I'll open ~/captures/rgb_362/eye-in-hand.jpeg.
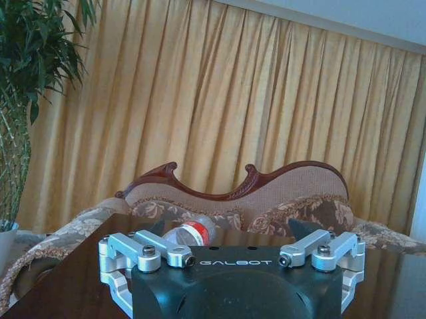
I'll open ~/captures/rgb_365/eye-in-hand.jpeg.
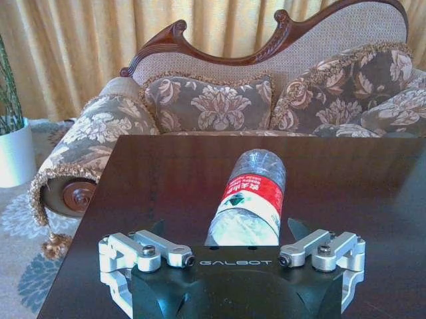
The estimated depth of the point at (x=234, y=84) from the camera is 1.4 m.
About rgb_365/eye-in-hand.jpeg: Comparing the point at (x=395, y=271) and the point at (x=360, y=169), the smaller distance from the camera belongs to the point at (x=395, y=271).
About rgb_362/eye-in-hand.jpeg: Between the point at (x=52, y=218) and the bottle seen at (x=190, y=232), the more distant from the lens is the point at (x=52, y=218).
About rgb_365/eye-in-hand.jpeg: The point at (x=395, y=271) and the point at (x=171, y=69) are 1.4 m apart.
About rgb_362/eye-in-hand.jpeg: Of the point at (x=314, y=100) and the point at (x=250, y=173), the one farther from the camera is the point at (x=314, y=100).
